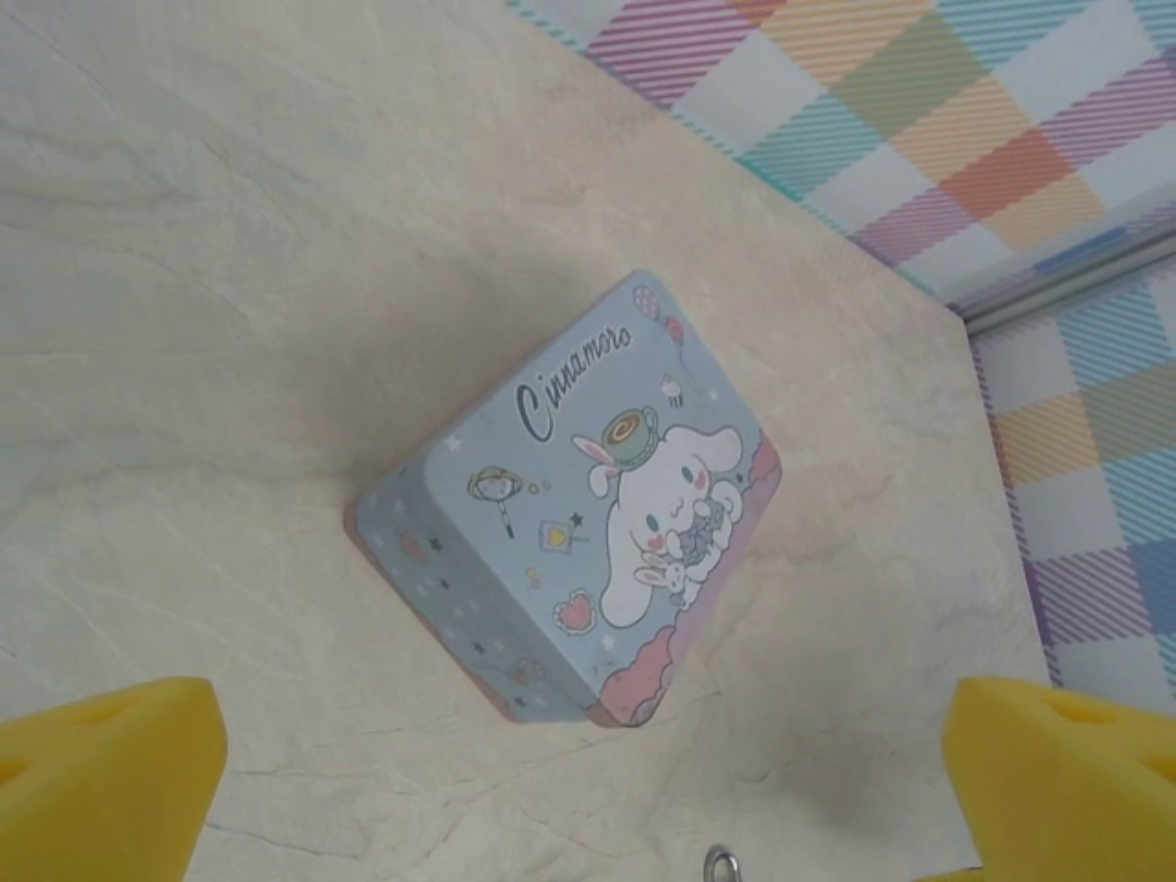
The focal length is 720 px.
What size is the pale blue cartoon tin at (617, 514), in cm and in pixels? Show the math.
True size ≈ 18.3 cm
Edges: (451, 651), (747, 408)
Size in pixels = √((747 - 451)² + (651 - 408)²) = 383 px
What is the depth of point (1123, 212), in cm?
72.1
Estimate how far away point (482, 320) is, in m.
0.37
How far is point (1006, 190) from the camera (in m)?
0.68
